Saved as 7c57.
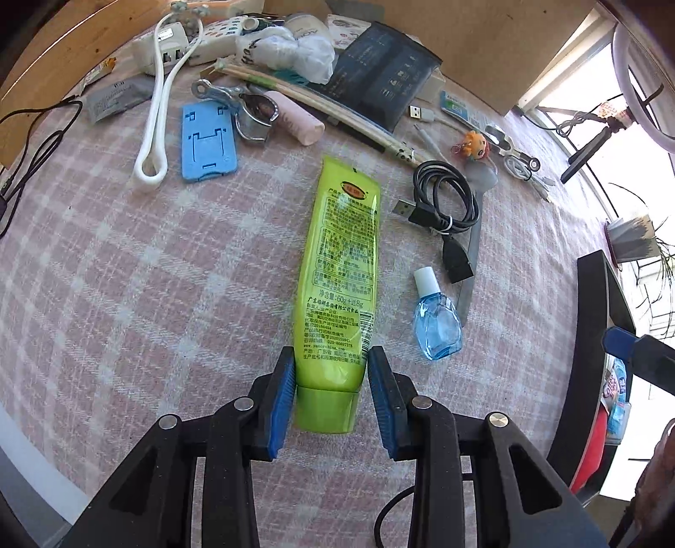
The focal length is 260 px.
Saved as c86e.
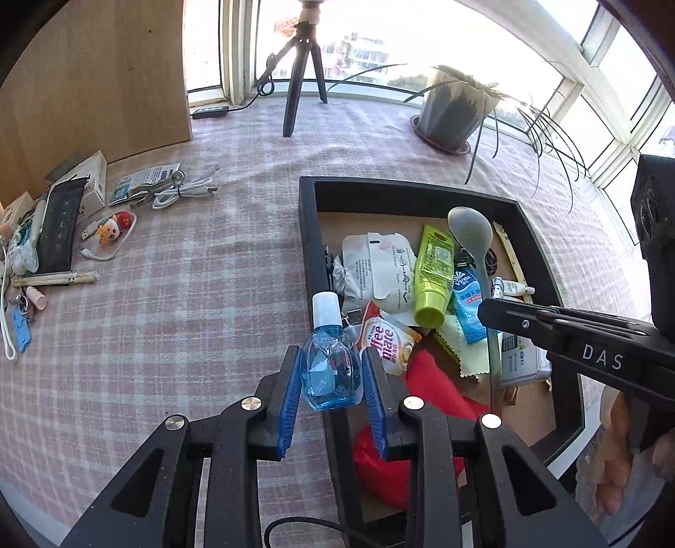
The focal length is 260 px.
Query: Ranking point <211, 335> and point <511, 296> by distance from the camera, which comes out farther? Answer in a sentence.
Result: When point <211, 335> and point <511, 296> are compared by camera distance, the farther is point <511, 296>.
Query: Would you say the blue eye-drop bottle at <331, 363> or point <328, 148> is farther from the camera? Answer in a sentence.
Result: Comparing the blue eye-drop bottle at <331, 363> with point <328, 148>, the object at greater depth is point <328, 148>.
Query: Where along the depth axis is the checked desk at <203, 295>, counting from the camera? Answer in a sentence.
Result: The depth of the checked desk at <203, 295> is 19.3 cm.
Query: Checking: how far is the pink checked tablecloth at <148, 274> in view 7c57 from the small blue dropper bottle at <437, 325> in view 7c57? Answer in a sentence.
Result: A string stretched from the pink checked tablecloth at <148, 274> in view 7c57 to the small blue dropper bottle at <437, 325> in view 7c57 would measure 16.2 cm.
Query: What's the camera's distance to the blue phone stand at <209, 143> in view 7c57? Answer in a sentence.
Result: In camera coordinates, the blue phone stand at <209, 143> in view 7c57 has a depth of 13.7 cm.
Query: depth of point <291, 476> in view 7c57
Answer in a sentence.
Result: The camera is separated from point <291, 476> in view 7c57 by 11.0 cm.
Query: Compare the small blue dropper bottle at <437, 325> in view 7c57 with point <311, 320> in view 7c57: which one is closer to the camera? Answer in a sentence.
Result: Out of the small blue dropper bottle at <437, 325> in view 7c57 and point <311, 320> in view 7c57, closest to the camera is point <311, 320> in view 7c57.
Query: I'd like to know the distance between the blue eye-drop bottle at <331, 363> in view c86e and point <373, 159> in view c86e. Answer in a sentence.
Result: The 3D distance between the blue eye-drop bottle at <331, 363> in view c86e and point <373, 159> in view c86e comes to 27.9 cm.
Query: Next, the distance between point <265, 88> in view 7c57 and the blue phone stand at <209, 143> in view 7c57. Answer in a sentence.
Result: The distance of point <265, 88> in view 7c57 from the blue phone stand at <209, 143> in view 7c57 is about 6.6 cm.
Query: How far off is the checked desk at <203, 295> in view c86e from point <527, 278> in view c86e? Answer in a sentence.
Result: The estimated distance from the checked desk at <203, 295> in view c86e to point <527, 278> in view c86e is 37.7 cm.
